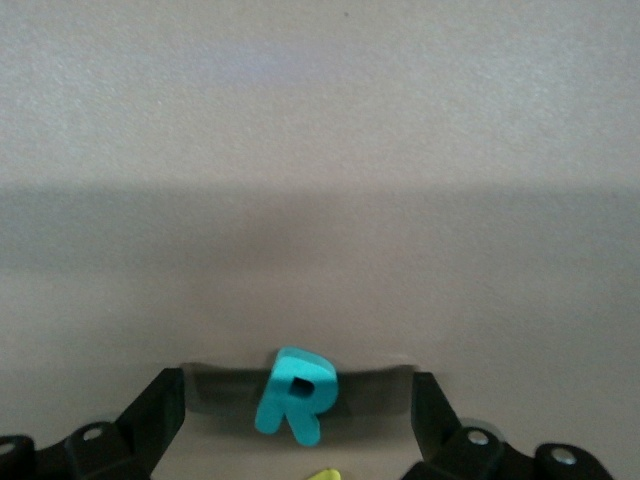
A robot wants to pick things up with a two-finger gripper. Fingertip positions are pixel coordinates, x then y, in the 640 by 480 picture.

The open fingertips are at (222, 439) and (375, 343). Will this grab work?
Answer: Yes

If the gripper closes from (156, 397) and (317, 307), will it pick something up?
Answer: No

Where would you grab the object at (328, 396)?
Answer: [[237, 372], [356, 412]]

